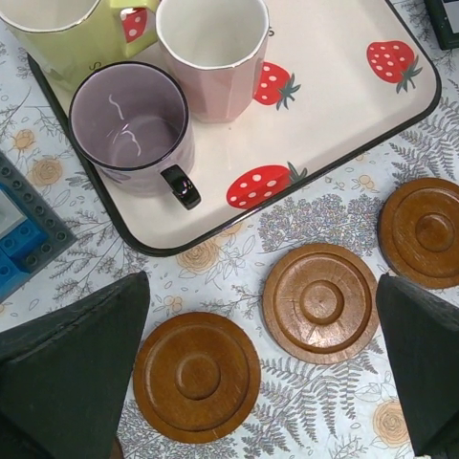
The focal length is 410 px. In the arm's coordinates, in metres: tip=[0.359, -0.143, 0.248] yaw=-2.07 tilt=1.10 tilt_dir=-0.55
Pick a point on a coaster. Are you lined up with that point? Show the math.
Coaster: pixel (320, 317)
Going straight down, the gripper lands at: (243, 312)
Offset right in the image ≈ 0.070 m
Offset up in the image ≈ -0.006 m
Image right, in the arm's axes = (cos(yaw), sin(yaw)) = (cos(-2.07), sin(-2.07)) = (-0.479, -0.878)
Image up, in the arm's axes = (-sin(yaw), cos(yaw)) = (0.878, -0.479)
Move = offset right · image right + offset up · image up = 0.070 · (-0.479, -0.878) + (-0.006) · (0.878, -0.479) = (-0.039, -0.059) m
Target = tip + move = (0.359, -0.143) + (-0.039, -0.059) = (0.320, -0.202) m
Length of the move = √((-0.039)² + (-0.059)²) = 0.071 m
Lined up (within 0.02 m)? 0.071 ≥ 0.02, so no
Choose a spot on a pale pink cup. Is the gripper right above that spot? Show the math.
Pale pink cup: pixel (213, 31)
Going straight down, the gripper lands at: (243, 312)
Offset right in the image ≈ -0.030 m
Offset up in the image ≈ 0.228 m
Image right, in the arm's axes = (cos(yaw), sin(yaw)) = (cos(-2.07), sin(-2.07)) = (-0.479, -0.878)
Image up, in the arm's axes = (-sin(yaw), cos(yaw)) = (0.878, -0.479)
Move = offset right · image right + offset up · image up = -0.030 · (-0.479, -0.878) + 0.228 · (0.878, -0.479) = (0.215, -0.083) m
Target = tip + move = (0.359, -0.143) + (0.215, -0.083) = (0.574, -0.226) m
Length of the move = √(0.215² + (-0.083)²) = 0.230 m
Lined up (within 0.02 m)? 0.230 ≥ 0.02, so no
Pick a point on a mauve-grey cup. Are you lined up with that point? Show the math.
Mauve-grey cup: pixel (129, 114)
Going straight down, the gripper lands at: (243, 312)
Offset right in the image ≈ -0.108 m
Offset up in the image ≈ 0.177 m
Image right, in the arm's axes = (cos(yaw), sin(yaw)) = (cos(-2.07), sin(-2.07)) = (-0.479, -0.878)
Image up, in the arm's axes = (-sin(yaw), cos(yaw)) = (0.878, -0.479)
Move = offset right · image right + offset up · image up = -0.108 · (-0.479, -0.878) + 0.177 · (0.878, -0.479) = (0.207, 0.010) m
Target = tip + move = (0.359, -0.143) + (0.207, 0.010) = (0.566, -0.133) m
Length of the move = √(0.207² + 0.010²) = 0.207 m
Lined up (within 0.02 m)? 0.207 ≥ 0.02, so no
